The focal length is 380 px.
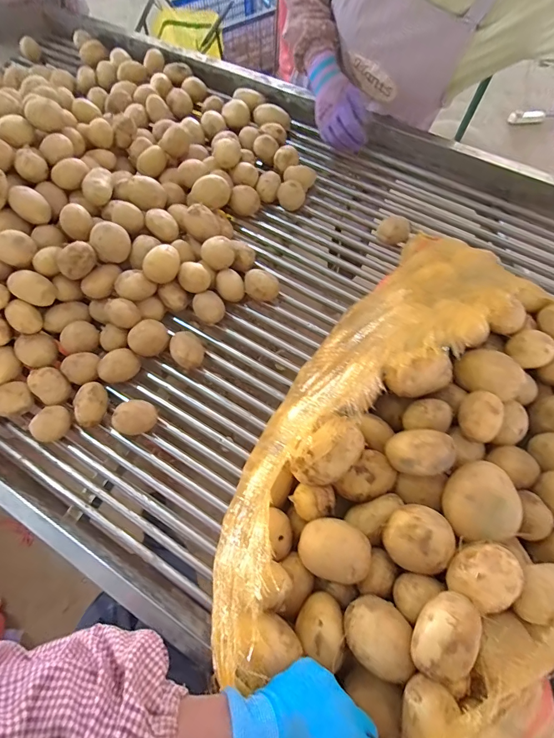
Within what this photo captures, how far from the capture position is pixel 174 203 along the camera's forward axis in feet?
2.455

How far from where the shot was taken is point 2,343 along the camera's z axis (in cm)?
63.8

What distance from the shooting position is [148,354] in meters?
0.652

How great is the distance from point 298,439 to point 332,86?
0.704 m

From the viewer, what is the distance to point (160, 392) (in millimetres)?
669

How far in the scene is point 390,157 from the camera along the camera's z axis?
2.825 feet

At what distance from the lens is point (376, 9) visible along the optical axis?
63.4cm

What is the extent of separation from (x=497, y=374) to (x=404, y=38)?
0.618 m

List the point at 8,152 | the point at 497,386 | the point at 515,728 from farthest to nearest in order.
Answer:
the point at 8,152
the point at 497,386
the point at 515,728

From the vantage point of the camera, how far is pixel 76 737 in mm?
251

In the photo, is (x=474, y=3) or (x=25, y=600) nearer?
(x=474, y=3)

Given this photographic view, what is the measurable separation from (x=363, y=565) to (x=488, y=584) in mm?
114

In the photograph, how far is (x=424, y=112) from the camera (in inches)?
30.76

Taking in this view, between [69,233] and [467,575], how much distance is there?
764 millimetres

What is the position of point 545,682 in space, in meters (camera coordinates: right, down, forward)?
(0.259, 0.303, 0.362)

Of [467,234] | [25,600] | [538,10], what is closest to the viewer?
[538,10]

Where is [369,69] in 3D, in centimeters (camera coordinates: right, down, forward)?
(17.9, -58.1, 72.7)

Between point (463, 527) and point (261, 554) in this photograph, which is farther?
point (463, 527)

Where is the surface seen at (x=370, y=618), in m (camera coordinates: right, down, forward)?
(0.090, 0.241, 0.362)

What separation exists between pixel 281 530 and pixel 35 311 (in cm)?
55.1

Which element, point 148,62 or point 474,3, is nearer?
point 474,3

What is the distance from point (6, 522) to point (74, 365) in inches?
43.84

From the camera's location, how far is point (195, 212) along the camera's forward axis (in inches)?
27.24
